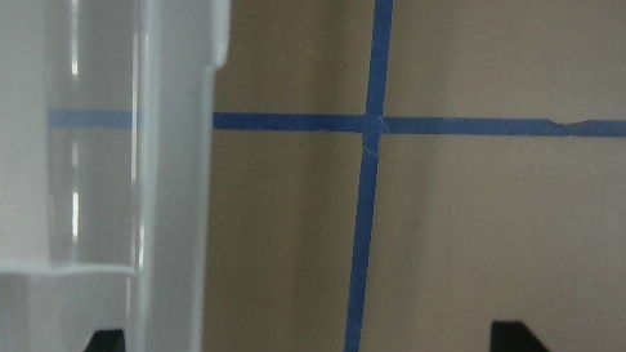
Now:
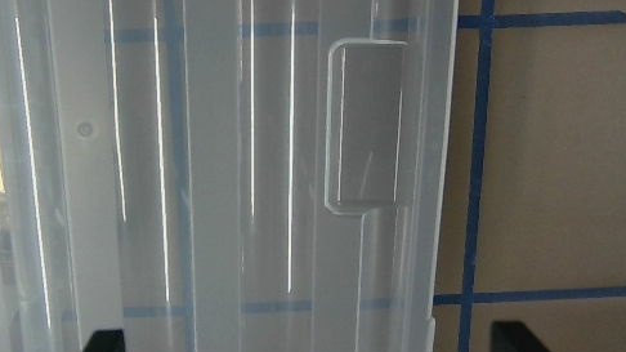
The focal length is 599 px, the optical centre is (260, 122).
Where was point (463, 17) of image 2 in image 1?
[339, 117]
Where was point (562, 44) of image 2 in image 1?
[472, 159]
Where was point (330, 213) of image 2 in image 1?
out of view
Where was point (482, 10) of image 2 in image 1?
[367, 110]
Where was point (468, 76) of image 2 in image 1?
[346, 194]
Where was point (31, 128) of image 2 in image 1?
out of view
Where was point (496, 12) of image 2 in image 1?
[386, 112]
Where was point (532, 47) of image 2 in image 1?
[433, 160]
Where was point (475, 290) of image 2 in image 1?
out of view
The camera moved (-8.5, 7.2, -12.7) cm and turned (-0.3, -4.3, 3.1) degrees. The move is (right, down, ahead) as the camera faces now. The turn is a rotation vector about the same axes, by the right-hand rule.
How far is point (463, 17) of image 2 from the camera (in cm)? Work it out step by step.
In image 1: (339, 117)
Lens distortion: small
With the camera's turn undone = (339, 117) rotated by (0.3, 4.3, -3.1) degrees = (385, 108)
Disparity in y = 108 - 17 = 91 px
Pixels from centre = 108 - 122 = -14 px
Depth = (focal length * move down - pixels from centre * move ahead) / disparity = (599 * 7.2 - (-14) * (-12.7)) / 91 = (4312.8 - 177.8) / 91 = 4135 / 91 = 45.4 cm
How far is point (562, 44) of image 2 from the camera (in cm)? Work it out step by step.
In image 1: (472, 159)
Lens distortion: small
With the camera's turn undone = (472, 159) rotated by (0.3, 4.3, -3.1) degrees = (526, 144)
Disparity in y = 144 - 44 = 100 px
Pixels from centre = 144 - 122 = 22 px
Depth = (focal length * move down - pixels from centre * move ahead) / disparity = (599 * 7.2 - 22 * (-12.7)) / 100 = (4312.8 - (-279.4)) / 100 = 4592.2 / 100 = 45.9 cm
